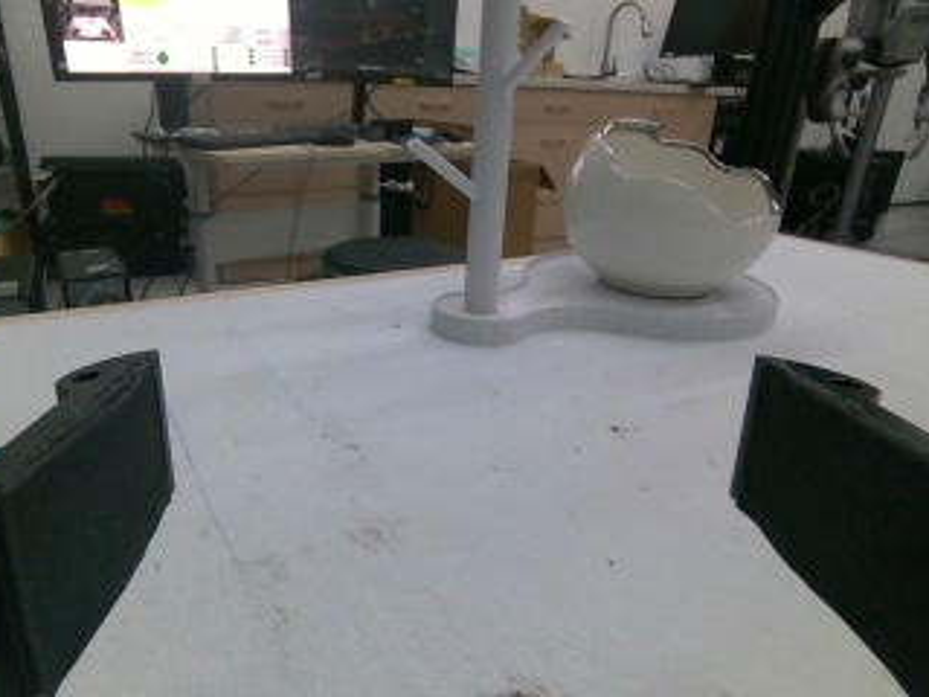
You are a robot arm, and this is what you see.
> With the gripper opened to 5.9 centimetres, will the bowl fit between the fingers?
no
